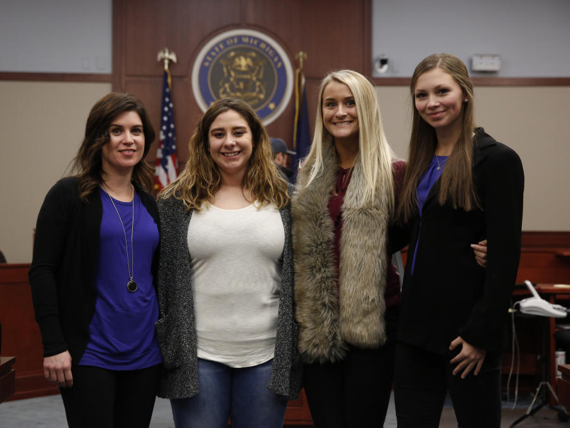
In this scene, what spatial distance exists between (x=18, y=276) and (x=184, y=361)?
3.14m

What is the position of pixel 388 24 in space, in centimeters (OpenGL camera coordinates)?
(115, 209, -663)

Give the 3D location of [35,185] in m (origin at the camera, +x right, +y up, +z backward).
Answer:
(-2.73, 0.31, -6.53)

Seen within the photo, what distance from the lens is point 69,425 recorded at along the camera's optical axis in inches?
70.6

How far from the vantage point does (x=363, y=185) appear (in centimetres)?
190

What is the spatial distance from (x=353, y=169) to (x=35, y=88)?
555 centimetres

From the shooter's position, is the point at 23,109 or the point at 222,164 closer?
the point at 222,164

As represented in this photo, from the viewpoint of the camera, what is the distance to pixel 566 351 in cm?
428

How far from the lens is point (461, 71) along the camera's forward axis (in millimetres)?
1773

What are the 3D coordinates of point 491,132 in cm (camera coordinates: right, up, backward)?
(232, 91, -674)

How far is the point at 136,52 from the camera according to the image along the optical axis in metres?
6.53

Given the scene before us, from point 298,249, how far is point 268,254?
0.10 metres

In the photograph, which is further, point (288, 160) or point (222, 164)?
point (288, 160)

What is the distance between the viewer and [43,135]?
656cm

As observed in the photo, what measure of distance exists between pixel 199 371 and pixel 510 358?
363cm

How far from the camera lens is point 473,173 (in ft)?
5.45

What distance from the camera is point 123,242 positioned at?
6.10 feet

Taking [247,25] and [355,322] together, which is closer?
[355,322]

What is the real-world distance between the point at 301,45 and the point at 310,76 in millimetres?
357

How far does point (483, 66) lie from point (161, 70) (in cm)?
353

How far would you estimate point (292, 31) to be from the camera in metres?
6.61
